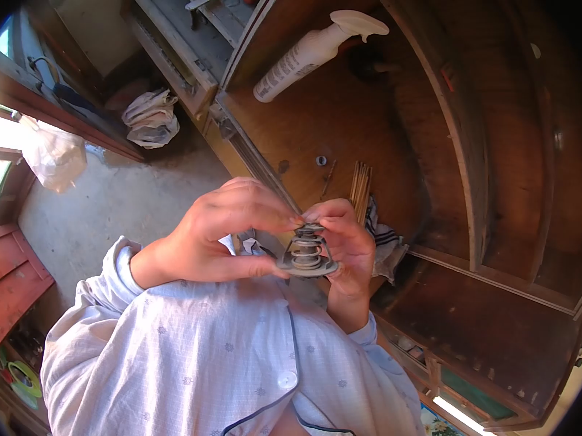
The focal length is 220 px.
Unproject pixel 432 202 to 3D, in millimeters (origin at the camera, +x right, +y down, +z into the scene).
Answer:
(604, -71, 814)

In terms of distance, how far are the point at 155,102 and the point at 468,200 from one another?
3.902 feet

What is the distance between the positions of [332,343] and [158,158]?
133.0 centimetres

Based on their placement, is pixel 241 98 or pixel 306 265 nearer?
pixel 306 265

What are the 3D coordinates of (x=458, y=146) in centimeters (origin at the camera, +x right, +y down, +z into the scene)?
(35.2, -15.3, 35.2)

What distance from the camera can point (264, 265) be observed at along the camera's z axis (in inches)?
7.01

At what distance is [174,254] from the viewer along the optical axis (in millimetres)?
174

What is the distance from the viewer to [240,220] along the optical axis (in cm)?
15.8

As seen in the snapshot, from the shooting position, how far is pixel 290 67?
317 millimetres

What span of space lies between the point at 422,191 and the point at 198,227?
2.931ft

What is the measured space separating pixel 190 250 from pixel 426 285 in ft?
2.70

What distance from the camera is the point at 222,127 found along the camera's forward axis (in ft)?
2.10

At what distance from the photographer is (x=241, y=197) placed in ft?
0.55

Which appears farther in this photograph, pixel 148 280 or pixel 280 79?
pixel 280 79

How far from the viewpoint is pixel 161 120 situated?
85.7cm

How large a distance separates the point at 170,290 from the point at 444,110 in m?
0.54

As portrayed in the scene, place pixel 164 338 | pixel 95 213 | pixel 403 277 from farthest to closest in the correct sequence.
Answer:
1. pixel 95 213
2. pixel 403 277
3. pixel 164 338

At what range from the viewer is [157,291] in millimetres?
201

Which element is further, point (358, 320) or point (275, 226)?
point (358, 320)

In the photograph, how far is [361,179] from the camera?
631mm

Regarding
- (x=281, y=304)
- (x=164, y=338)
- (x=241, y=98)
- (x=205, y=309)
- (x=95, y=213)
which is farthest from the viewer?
(x=95, y=213)

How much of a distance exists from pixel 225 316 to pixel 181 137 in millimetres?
1302

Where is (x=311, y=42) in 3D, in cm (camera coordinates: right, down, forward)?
(3.3, -25.7, 25.0)
